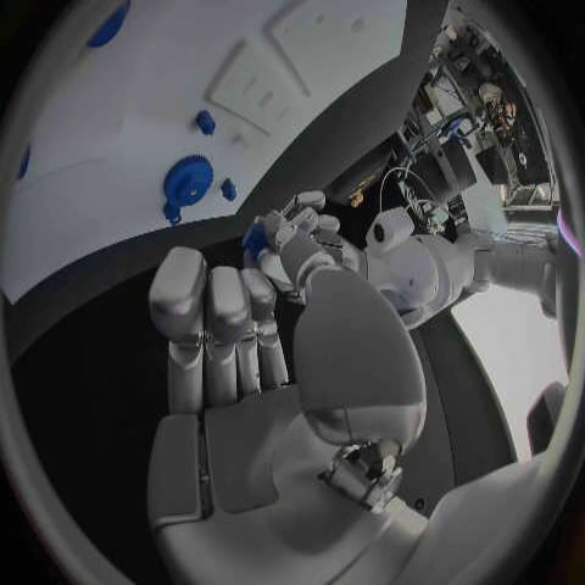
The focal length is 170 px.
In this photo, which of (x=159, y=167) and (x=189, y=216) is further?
(x=189, y=216)

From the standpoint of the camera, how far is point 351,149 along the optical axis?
1.270 ft

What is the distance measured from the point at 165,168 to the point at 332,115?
263mm

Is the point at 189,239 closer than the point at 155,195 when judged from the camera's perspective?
No

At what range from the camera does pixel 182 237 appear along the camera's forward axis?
0.259 metres

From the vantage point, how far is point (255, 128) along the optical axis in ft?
0.518

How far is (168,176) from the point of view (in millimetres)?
129

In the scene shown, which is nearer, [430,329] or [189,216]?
[189,216]

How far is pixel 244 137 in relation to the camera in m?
0.160

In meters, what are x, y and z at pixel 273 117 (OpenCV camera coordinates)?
(-0.018, -0.166, 0.153)

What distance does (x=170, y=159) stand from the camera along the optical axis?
0.380 ft

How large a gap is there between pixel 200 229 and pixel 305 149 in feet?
0.797

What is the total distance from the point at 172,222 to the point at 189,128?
9.8 centimetres

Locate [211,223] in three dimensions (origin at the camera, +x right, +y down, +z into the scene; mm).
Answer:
(-155, -111, 300)

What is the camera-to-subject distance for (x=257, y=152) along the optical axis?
20.2 cm

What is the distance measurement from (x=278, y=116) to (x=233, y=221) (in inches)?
9.49

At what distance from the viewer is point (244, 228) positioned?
17.67 inches

